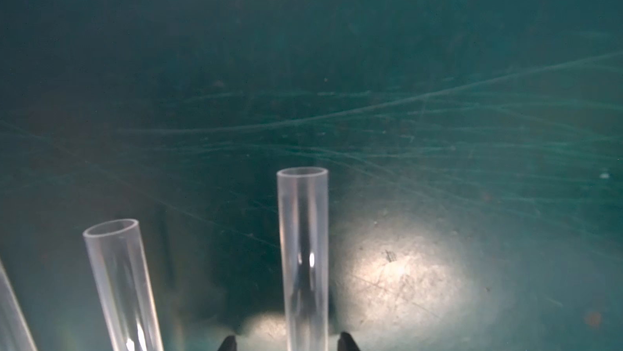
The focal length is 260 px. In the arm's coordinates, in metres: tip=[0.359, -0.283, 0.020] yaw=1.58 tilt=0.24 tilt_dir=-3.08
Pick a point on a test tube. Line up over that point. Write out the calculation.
Test tube: pixel (300, 182)
Going straight down, the gripper lands at: (288, 328)
Error right in the image ≈ 0.003 m
Error up in the image ≈ 0.051 m
Image right, in the arm's axes = (cos(yaw), sin(yaw)) = (cos(1.58), sin(1.58)) = (-0.009, 1.000)
Image up, in the arm's axes = (-sin(yaw), cos(yaw)) = (-1.000, -0.009)
Move = error right * image right + error up * image up = 0.003 * (-0.009, 1.000) + 0.051 * (-1.000, -0.009) = (-0.051, 0.003) m
New position = tip + move = (0.359, -0.283) + (-0.051, 0.003) = (0.308, -0.280) m
Distance to move = sqrt((-0.051)^2 + 0.003^2) = 0.051 m
Lined up to begin with (within 0.02 m)? 0.051 >= 0.02, so no
